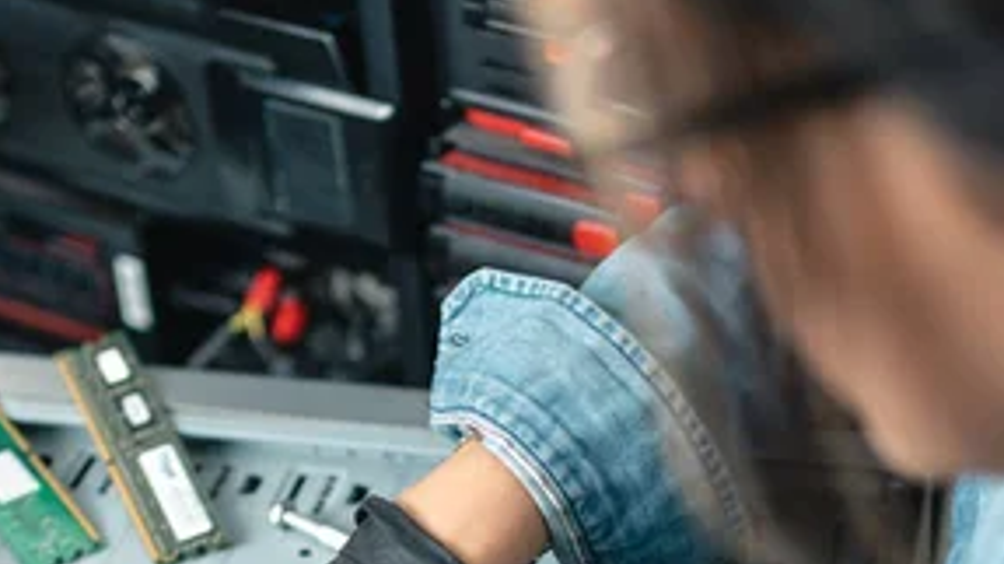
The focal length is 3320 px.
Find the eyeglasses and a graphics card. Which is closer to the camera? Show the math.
Eyeglasses: pixel (708, 110), depth: about 82.0 cm
Graphics card: pixel (120, 89), depth: about 152.6 cm
Comparison: 82.0 < 152.6
Closer: eyeglasses
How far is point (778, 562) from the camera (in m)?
1.25
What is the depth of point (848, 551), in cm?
124.7
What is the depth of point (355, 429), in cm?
129.9
